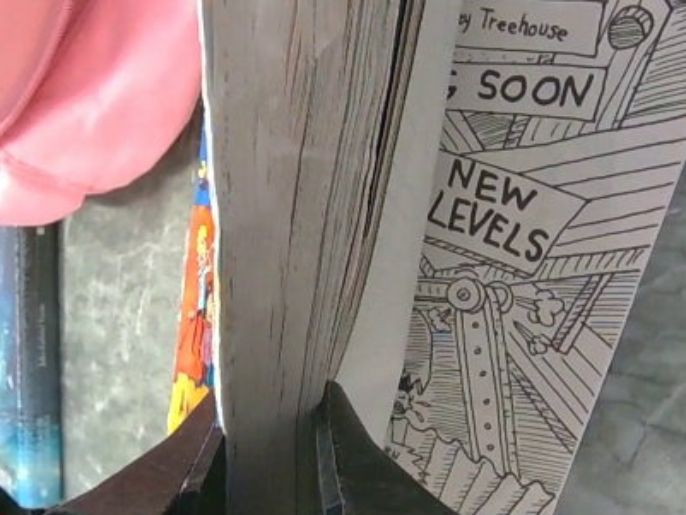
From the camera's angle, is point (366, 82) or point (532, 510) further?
point (532, 510)

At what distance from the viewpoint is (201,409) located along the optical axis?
0.117m

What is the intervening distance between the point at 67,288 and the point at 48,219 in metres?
0.108

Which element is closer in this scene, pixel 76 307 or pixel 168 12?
pixel 168 12

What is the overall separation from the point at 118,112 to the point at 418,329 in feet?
0.521

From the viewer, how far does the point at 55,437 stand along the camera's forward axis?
1.409 feet

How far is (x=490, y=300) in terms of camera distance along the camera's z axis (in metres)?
0.179

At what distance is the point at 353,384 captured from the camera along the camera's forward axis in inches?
5.64

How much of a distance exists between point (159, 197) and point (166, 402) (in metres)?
0.104

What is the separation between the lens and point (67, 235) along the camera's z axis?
41.7 centimetres

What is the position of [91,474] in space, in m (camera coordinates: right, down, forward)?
(-0.157, 0.135, 0.402)

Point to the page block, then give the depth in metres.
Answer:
(274, 247), 0.108 metres

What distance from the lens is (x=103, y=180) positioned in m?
0.298

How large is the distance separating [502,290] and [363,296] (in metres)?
0.052

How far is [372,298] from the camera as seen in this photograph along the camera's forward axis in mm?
144

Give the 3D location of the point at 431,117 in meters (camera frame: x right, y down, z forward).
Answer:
(0.019, -0.030, 0.148)

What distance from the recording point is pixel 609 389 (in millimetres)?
176

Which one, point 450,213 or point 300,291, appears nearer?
point 300,291
